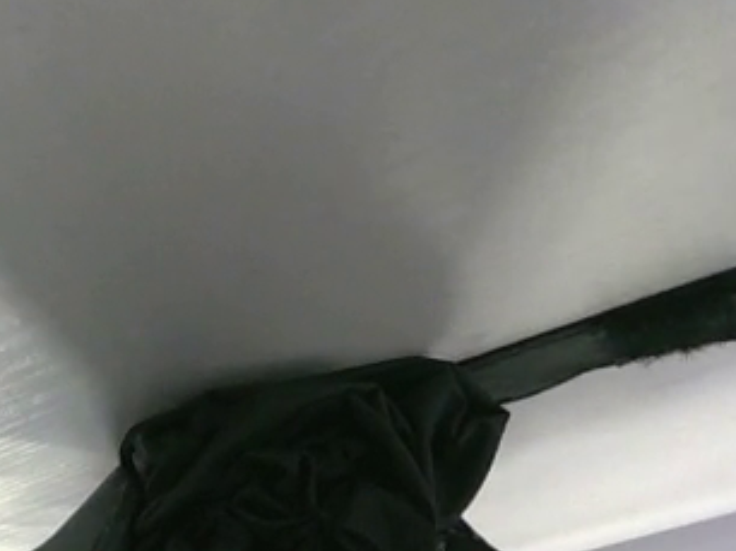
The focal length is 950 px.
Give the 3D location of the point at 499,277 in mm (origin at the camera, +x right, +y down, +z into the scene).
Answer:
(15, 0, 112)

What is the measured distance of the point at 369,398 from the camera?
12.4cm

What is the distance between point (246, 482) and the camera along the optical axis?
118mm

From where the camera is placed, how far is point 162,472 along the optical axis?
0.394 feet

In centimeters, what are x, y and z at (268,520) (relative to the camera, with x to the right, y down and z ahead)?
(-1.2, 3.0, 11.4)

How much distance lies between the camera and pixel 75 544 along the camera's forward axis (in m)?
0.101

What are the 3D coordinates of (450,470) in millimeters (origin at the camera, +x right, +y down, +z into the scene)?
(12, 28, 136)

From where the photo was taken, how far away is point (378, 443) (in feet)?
0.402

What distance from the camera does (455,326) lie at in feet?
0.407

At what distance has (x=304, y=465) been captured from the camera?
12.0 centimetres

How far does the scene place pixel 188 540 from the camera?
0.374 ft

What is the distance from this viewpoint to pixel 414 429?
128 mm
